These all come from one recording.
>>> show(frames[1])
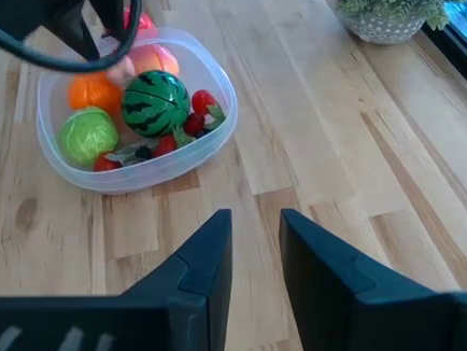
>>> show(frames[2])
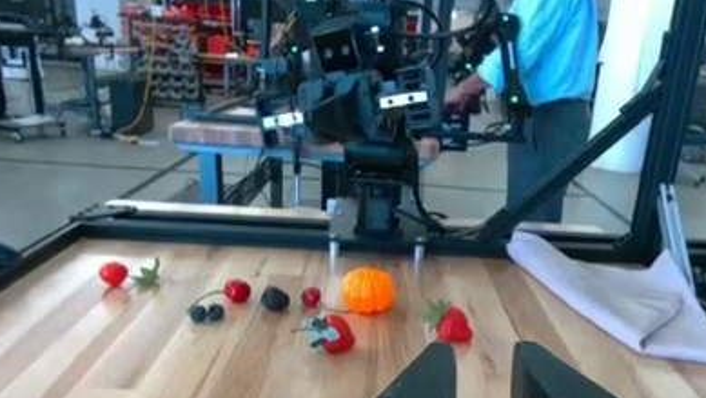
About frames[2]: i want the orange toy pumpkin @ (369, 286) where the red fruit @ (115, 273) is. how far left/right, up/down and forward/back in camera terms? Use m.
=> 0.257 left, 0.012 up and 0.015 forward
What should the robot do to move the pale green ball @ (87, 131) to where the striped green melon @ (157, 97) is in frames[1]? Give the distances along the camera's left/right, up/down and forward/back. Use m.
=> 0.060 right, 0.028 up and 0.006 back
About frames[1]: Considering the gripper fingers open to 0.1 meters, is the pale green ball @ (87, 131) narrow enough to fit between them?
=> yes
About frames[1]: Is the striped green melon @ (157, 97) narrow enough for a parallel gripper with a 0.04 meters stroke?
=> no
